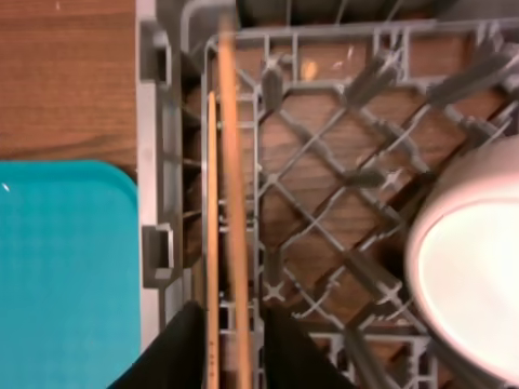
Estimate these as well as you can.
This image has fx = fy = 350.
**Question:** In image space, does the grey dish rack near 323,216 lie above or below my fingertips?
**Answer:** Above.

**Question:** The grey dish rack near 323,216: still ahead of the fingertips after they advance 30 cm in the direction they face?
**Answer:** No.

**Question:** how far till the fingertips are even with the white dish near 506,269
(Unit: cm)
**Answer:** 4.8 cm.

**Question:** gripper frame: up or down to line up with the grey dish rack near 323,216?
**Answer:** Down.

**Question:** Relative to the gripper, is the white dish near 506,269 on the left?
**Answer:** No.

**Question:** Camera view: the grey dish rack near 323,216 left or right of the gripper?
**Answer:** Right.

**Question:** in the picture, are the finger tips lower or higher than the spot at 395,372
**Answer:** Higher.

